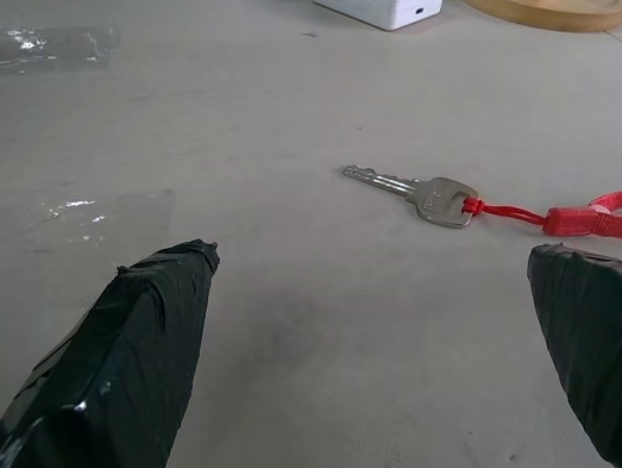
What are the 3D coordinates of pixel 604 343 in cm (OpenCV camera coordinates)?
(4.7, 1.7, 7.3)

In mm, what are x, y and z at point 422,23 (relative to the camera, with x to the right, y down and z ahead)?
(74, -140, 305)

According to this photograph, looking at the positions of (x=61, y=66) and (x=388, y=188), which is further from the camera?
(x=61, y=66)

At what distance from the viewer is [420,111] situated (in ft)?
0.73

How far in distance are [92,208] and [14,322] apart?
1.89 inches

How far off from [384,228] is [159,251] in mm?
88

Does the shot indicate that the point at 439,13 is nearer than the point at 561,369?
No

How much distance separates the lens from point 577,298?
0.270ft

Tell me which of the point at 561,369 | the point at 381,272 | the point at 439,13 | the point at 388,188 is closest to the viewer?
the point at 561,369

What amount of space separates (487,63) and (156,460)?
266 millimetres

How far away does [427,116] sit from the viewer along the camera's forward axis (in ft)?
0.71

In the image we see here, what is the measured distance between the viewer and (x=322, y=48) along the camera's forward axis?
268 millimetres

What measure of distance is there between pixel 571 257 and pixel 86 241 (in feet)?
0.45

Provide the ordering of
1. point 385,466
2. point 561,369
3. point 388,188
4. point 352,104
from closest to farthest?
1. point 561,369
2. point 385,466
3. point 388,188
4. point 352,104

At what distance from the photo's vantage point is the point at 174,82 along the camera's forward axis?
9.16 inches

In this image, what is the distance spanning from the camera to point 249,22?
0.953 ft

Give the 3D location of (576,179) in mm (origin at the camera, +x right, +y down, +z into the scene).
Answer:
(107, -22, 185)

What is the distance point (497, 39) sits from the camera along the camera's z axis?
292 mm

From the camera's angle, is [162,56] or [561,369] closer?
[561,369]

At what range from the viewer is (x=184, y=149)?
19.3cm

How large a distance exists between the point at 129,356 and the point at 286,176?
0.411 ft

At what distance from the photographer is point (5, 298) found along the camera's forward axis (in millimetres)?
135

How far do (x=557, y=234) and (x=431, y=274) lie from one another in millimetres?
52
